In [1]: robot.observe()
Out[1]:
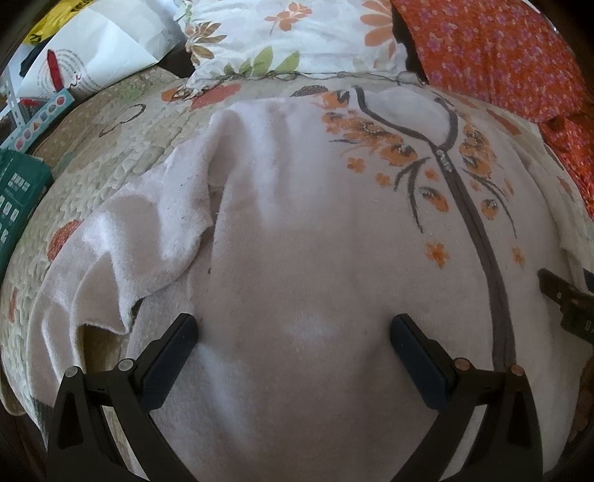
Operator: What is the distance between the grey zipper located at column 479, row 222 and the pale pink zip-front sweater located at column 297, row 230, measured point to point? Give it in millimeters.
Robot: About 138 mm.
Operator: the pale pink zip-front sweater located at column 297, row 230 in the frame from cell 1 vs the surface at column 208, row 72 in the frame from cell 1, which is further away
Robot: The surface at column 208, row 72 in the frame from cell 1 is further.
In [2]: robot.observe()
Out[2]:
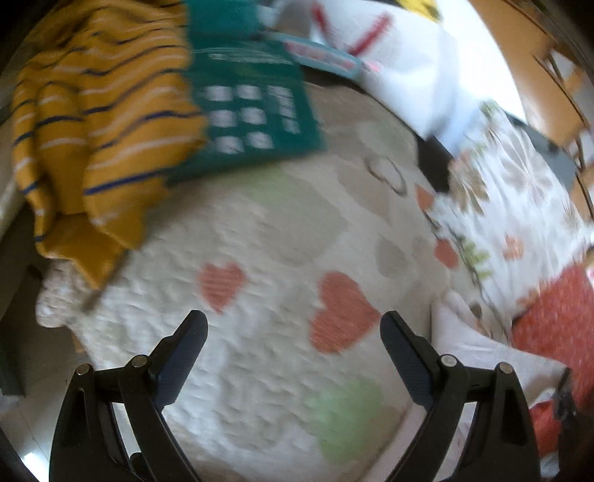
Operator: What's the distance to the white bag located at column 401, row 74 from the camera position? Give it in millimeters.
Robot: Estimated at 367 mm.
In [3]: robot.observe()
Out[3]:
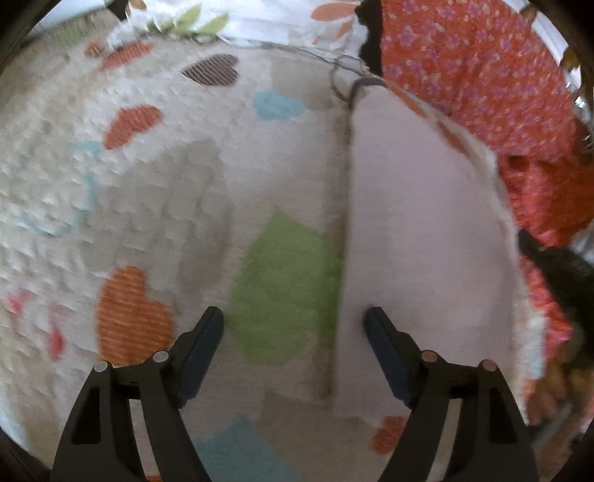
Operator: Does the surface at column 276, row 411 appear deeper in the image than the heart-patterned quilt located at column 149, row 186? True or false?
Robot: False.
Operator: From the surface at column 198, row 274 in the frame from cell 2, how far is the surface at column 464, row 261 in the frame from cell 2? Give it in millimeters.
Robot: Looks like 517 mm.
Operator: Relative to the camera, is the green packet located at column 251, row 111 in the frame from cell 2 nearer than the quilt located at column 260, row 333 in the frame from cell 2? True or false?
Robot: False.
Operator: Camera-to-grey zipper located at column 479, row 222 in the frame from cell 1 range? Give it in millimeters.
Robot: It's 129 mm away.
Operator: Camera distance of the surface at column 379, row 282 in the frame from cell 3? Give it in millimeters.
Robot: Somewhere near 124 mm.
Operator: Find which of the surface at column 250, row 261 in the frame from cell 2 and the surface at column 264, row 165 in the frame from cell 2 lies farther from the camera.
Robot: The surface at column 264, row 165 in the frame from cell 2, I'd say.
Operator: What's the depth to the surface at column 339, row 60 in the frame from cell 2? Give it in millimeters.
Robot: Around 342 mm.
